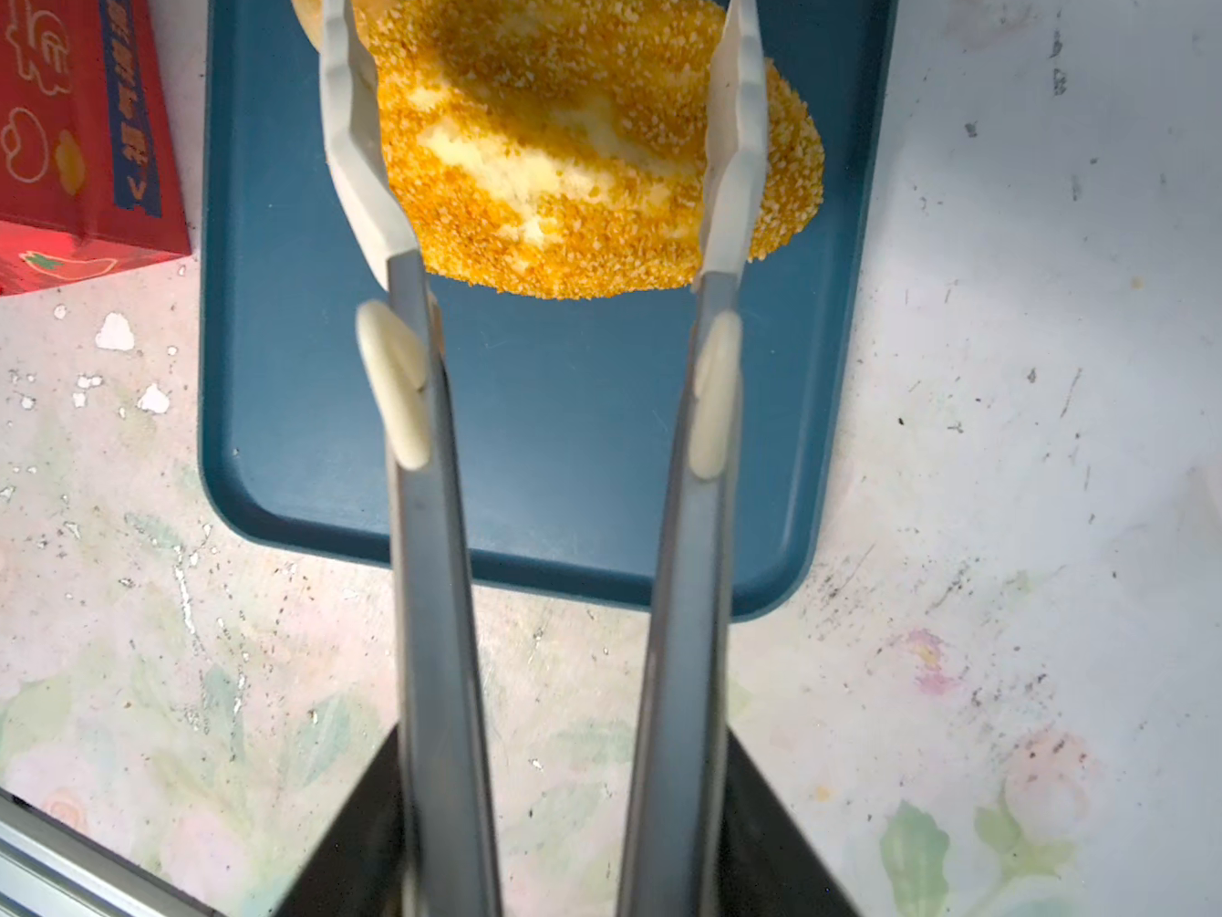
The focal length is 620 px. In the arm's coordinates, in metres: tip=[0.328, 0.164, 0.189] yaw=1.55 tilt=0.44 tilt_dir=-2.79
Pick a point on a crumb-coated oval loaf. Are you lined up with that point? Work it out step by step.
Crumb-coated oval loaf: at (568, 137)
Where the gripper would land: (543, 751)
Error right in the picture ≈ -0.005 m, ignoring height (the point only appears right of the landing spot because of the viewpoint)
Error up in the picture ≈ 0.107 m
Picture right, in the arm's axes = (cos(yaw), sin(yaw)) = (cos(1.55), sin(1.55)) = (0.021, 1.000)
Picture up, in the arm's axes = (-sin(yaw), cos(yaw)) = (-1.000, 0.021)
Move = error right × picture right + error up × picture up = -0.005 × (0.021, 1.000) + 0.107 × (-1.000, 0.021) = (-0.107, -0.003) m
Goal = tip + move = (0.328, 0.164) + (-0.107, -0.003) = (0.221, 0.161) m
Length of the move = √((-0.107)² + (-0.003)²) = 0.107 m
Lined up (within 0.02 m)? 0.107 ≥ 0.02, so no
